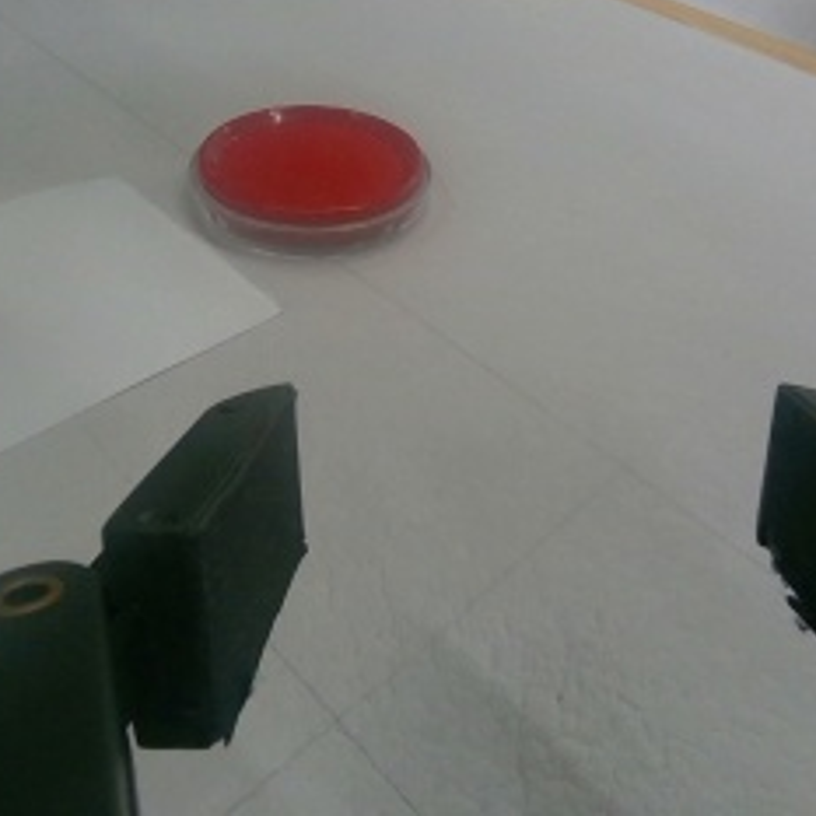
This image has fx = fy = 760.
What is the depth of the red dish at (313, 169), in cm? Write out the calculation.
Actual span ~ 7.6 cm
Edges: (194, 175), (429, 175)
Span in pixels = 429 - 194 = 235 px
Distance from the camera = focal length * actual span / span in pixels = 760 * 7.6 / 235 = 24.6 cm
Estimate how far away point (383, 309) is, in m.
0.225
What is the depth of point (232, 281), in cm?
22.8
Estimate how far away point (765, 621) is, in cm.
16.3
